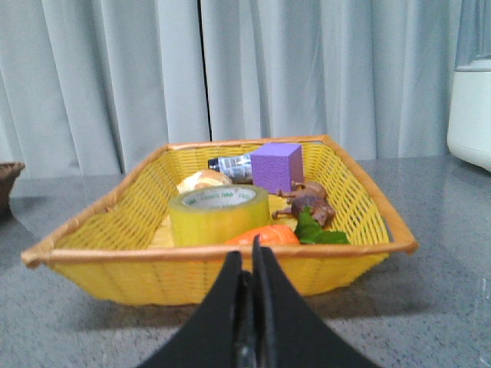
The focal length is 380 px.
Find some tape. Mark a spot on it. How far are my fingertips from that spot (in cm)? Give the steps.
Where the fingertips would meet: pixel (252, 278), depth ≈ 11.7 cm
Tape: pixel (219, 212), depth ≈ 36.7 cm
Forward = object depth − fingertip depth = 36.7 − 11.7 = 25.0 cm
Right of the fingertips ≈ -2.6 cm
Down from the fingertips ≈ 0.5 cm
Straight-line distance = √(forward² + right² + down²) = √(25.0² + (-2.6)² + 0.5²) = 25.1 cm
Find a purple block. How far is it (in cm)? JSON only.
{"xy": [276, 166], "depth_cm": 53.6}
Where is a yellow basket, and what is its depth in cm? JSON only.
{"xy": [99, 265], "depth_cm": 28.5}
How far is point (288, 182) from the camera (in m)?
0.54
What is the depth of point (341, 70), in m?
0.72
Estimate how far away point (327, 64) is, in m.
0.74
